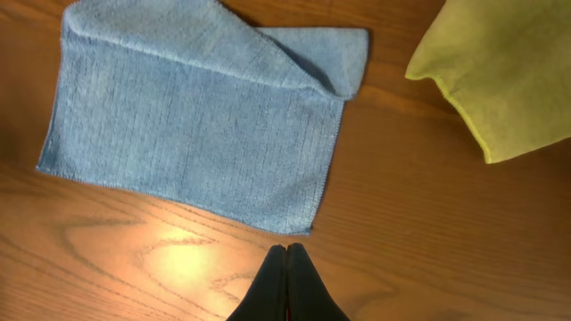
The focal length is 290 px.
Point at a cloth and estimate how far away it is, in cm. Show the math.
Pixel: (201, 98)
Edges: (58, 80), (336, 134)
Apparent span = sqrt((336 - 58)**2 + (134 - 80)**2) = 283 px
Actual span ~ 31.3 cm
Distance = focal length * actual span / apparent span = 290 * 31.3 / 283 = 32.1 cm
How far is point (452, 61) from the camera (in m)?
0.260
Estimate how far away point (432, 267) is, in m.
0.296
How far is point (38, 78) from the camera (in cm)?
32.3
